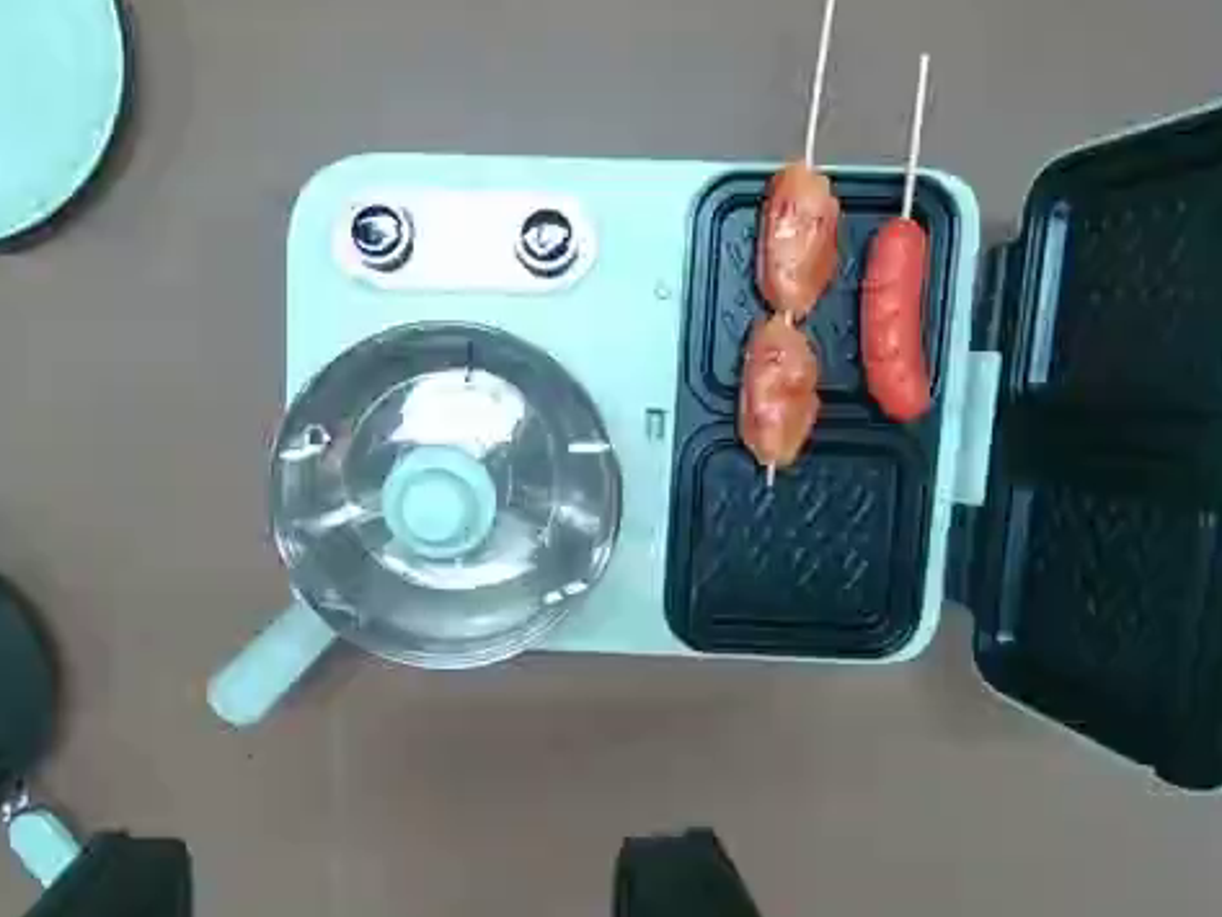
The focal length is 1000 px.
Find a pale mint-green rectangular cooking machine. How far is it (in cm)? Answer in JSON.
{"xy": [634, 412], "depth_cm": 52.2}
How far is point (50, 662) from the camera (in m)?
0.60
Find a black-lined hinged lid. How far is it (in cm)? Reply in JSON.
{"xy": [1150, 461], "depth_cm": 40.2}
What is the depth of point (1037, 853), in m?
0.60
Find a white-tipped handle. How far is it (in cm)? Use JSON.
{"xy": [42, 843], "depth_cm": 60.2}
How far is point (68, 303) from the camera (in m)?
0.58
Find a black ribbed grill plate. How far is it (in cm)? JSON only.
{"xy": [815, 530], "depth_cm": 52.8}
